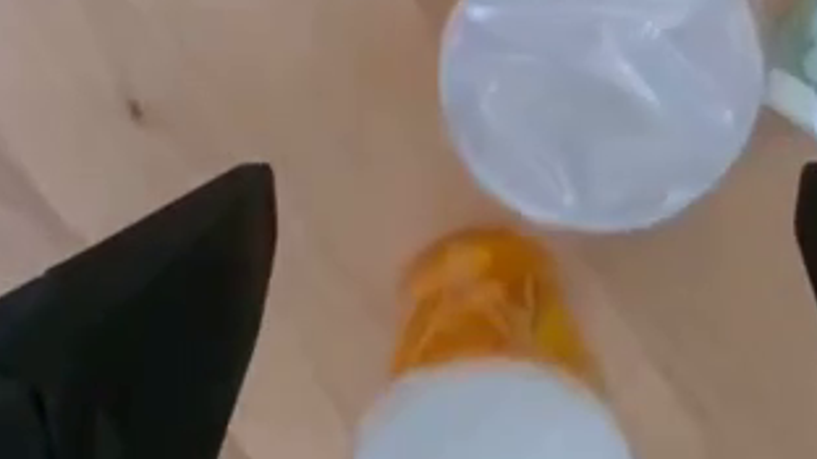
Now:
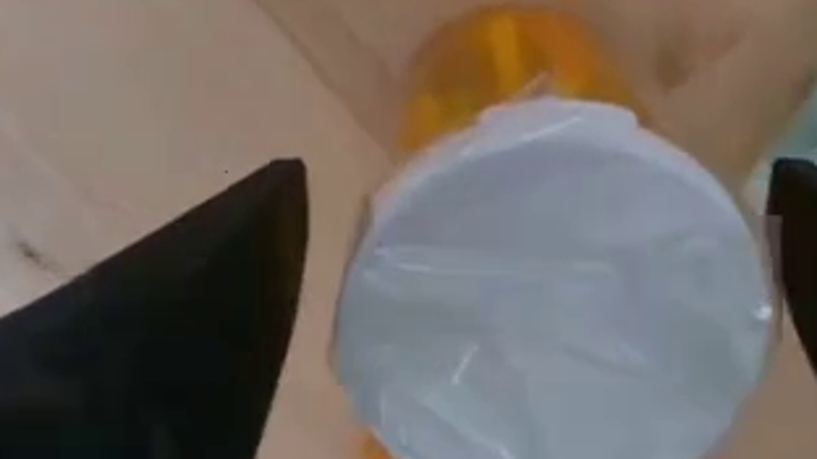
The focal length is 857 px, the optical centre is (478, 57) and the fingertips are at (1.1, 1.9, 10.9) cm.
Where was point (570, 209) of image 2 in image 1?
out of view
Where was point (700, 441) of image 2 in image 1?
[700, 175]
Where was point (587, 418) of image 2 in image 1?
[617, 145]
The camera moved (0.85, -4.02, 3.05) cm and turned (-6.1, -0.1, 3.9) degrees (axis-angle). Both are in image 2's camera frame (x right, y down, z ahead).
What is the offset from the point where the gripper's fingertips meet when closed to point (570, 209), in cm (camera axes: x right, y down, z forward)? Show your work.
Same point in image 1: out of view, so can't triangulate
Depth by eye ≈ 8.5 cm
Right of the camera = (x - centre x) * depth / focal length = (570 - 478) * 8.5 / 857 = 0.9 cm
Down from the camera = (y - centre y) * depth / focal length = (209 - 57) * 8.5 / 857 = 1.5 cm
From the fingertips = (right, down, depth) - fingertips = (0.9, 1.5, 8.5) - (1.1, 1.9, 10.9) = (-0.2, -0.4, -2.4) cm
Would closing now pinch that exact spot? maybe
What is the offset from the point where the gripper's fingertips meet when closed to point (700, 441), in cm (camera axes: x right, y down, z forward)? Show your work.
Same point in image 1: (700, 175)
Lens distortion: small
Without the rotation = (700, 175) rotated by (6.1, 0.1, -3.9) degrees = (704, 68)
Disparity in y = 68 - 441 = -373 px
Pixels from centre = 68 - 57 = 11 px
Depth = (focal length * move down - pixels from centre * move ahead) / disparity = (857 * (-4.02) - 11 * 3.05) / (-373) = (-3445.14 - 33.55) / (-373) = -3478.69 / (-373) = 9.3 cm
Right of the camera = (x - centre x) * depth / focal length = (700 - 478) * 9.3 / 857 = 2.4 cm
Down from the camera = (y - centre y) * depth / focal length = (441 - 57) * 9.3 / 857 = 4.2 cm
From the fingertips = (right, down, depth) - fingertips = (2.4, 4.2, 9.3) - (1.1, 1.9, 10.9) = (1.3, 2.3, -1.6) cm
Would closing now pinch that exact spot? maybe
